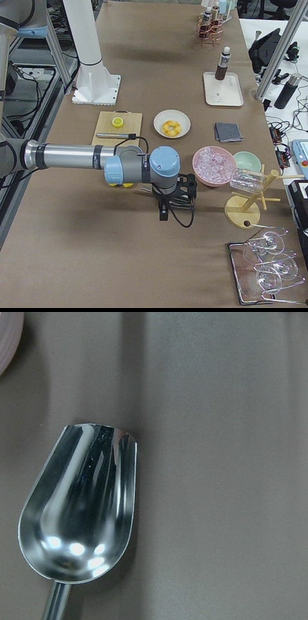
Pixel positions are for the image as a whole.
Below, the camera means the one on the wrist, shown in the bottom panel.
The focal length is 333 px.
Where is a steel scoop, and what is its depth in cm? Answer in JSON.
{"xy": [80, 518], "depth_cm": 27.7}
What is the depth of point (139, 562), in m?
0.305
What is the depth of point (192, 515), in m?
0.303
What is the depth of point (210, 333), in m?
0.305
